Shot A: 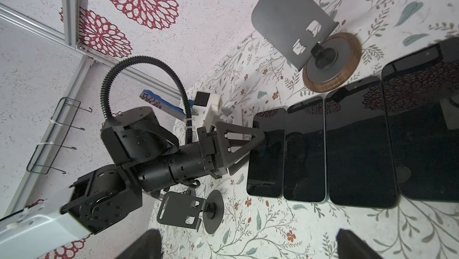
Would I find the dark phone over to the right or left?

right

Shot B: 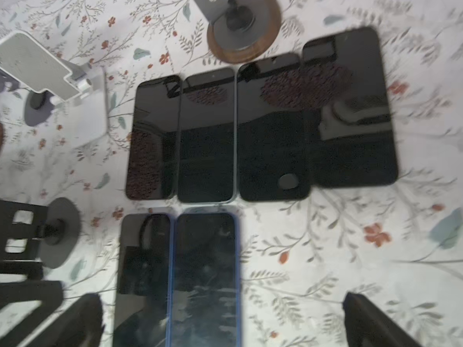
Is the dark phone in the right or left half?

left

